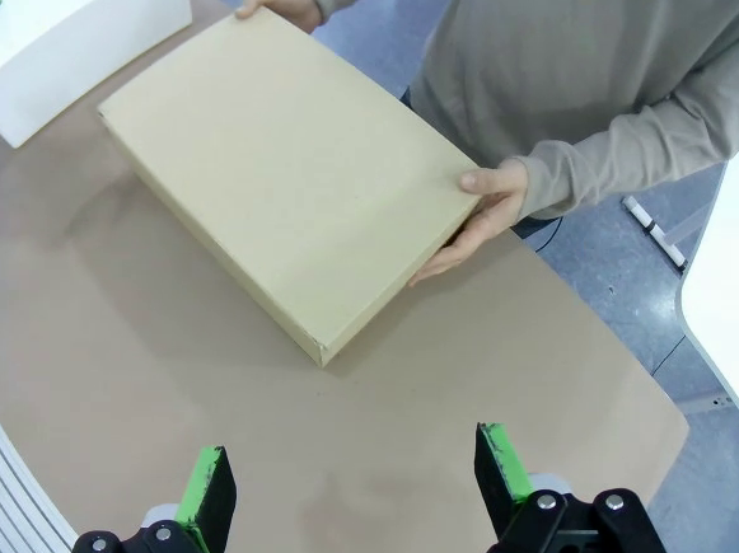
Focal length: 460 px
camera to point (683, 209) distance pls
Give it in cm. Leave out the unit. 169.6
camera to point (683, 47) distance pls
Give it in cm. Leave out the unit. 35.1
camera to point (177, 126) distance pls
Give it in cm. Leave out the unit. 39.6
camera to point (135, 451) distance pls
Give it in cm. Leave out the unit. 40.7
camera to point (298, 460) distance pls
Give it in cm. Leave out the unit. 42.7
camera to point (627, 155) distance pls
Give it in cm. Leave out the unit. 41.5
